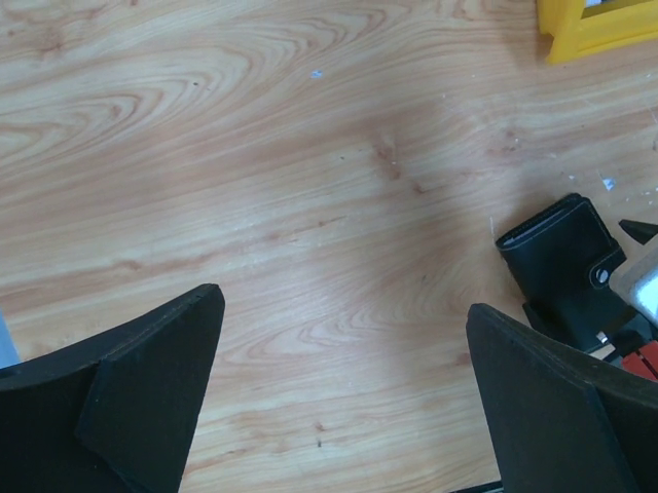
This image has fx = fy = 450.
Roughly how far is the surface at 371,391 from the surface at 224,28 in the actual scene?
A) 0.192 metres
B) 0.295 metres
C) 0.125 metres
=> B
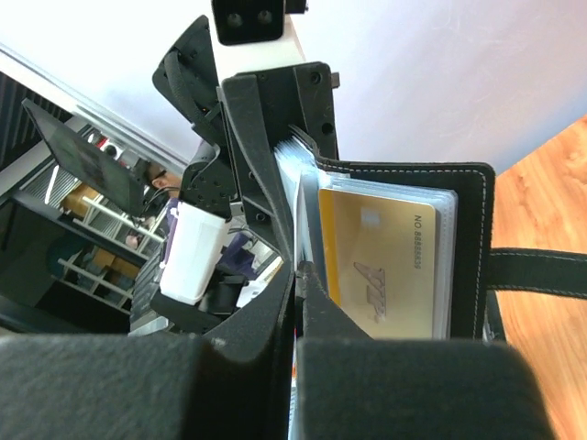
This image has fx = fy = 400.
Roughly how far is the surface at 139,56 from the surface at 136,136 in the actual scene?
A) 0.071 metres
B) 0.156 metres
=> B
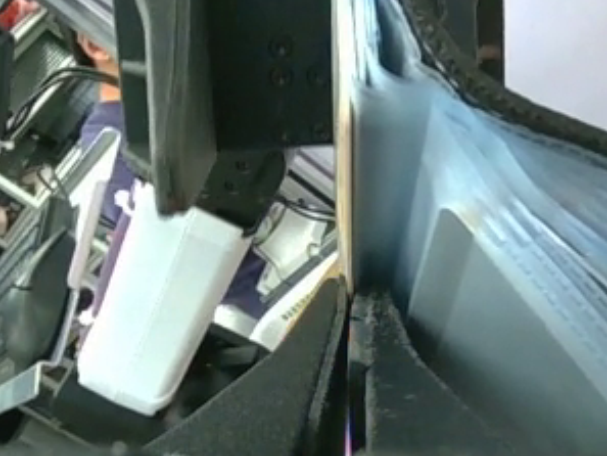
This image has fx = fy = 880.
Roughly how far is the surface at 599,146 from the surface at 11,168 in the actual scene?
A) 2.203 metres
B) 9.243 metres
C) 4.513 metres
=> C
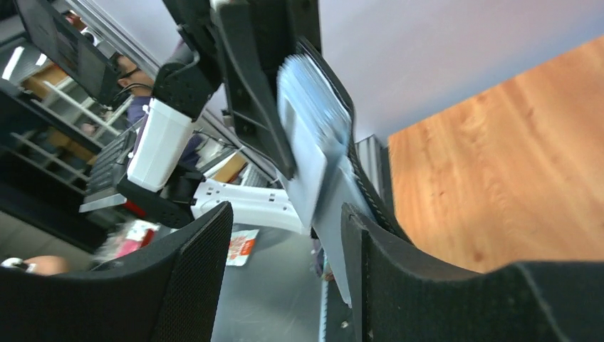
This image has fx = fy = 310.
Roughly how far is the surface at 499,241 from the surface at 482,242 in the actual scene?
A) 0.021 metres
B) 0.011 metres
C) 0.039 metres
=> A
